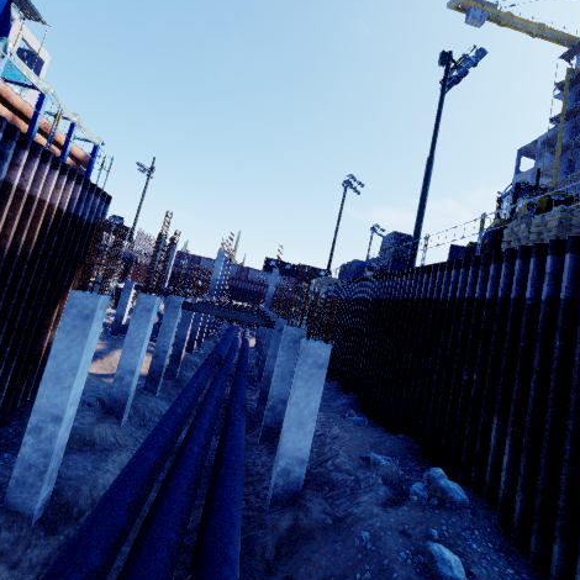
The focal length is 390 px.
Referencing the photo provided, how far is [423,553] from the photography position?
22.3ft

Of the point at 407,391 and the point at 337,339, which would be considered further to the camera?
the point at 337,339

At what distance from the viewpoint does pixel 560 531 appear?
671cm

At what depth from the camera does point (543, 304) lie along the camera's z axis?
787 cm

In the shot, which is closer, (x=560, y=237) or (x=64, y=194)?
(x=560, y=237)

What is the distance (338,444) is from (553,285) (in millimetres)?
7223

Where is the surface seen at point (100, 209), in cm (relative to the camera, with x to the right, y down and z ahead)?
(-670, -297, 1431)

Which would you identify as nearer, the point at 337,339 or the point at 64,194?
the point at 64,194

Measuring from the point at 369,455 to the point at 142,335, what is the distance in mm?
7940

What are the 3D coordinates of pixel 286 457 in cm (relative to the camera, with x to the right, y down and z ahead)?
(-2, 348, 882)

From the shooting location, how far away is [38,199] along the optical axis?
1068 centimetres

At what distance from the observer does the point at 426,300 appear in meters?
13.4

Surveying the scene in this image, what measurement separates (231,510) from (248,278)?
194 ft

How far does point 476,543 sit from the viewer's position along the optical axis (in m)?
7.44

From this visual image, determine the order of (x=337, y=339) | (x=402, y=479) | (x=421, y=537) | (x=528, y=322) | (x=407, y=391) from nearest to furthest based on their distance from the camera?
(x=421, y=537) < (x=528, y=322) < (x=402, y=479) < (x=407, y=391) < (x=337, y=339)

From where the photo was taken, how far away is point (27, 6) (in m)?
24.0

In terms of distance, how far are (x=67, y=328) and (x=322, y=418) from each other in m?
9.97

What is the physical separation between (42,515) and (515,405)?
988 cm

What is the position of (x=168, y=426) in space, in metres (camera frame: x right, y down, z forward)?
(-2.91, 3.25, 10.27)

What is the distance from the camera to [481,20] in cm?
5348

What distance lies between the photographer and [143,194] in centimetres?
4739

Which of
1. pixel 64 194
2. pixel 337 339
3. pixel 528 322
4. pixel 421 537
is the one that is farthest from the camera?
pixel 337 339

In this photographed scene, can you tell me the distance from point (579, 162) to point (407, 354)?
127 feet
